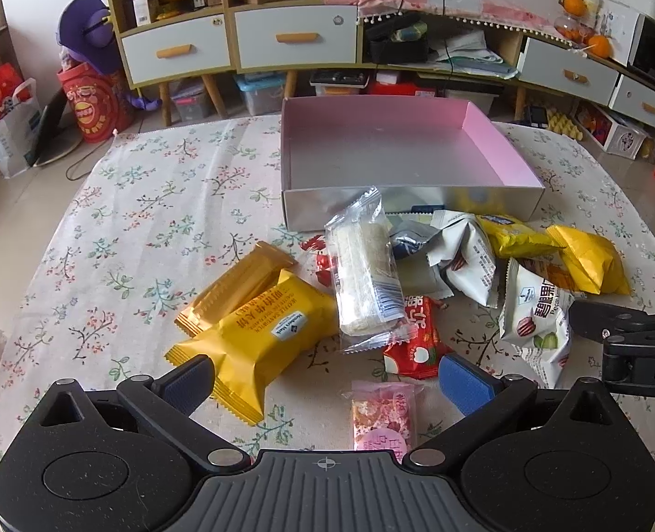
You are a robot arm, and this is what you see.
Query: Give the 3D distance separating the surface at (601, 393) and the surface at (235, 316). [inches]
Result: 7.6 in
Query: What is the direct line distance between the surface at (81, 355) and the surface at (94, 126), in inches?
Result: 50.0 in
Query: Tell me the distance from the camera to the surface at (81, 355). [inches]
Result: 9.2 in
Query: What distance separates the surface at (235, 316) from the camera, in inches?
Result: 8.1 in
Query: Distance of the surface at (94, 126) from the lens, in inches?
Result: 41.9 in
